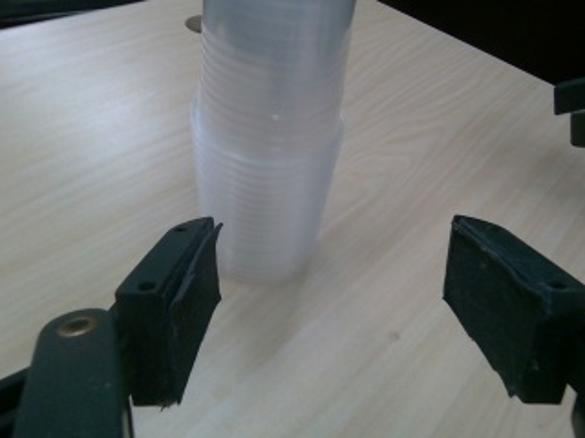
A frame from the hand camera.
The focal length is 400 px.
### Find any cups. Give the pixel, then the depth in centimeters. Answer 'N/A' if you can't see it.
[273, 137], 16.1 centimeters

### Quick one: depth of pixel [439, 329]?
23.0 centimeters, roughly.

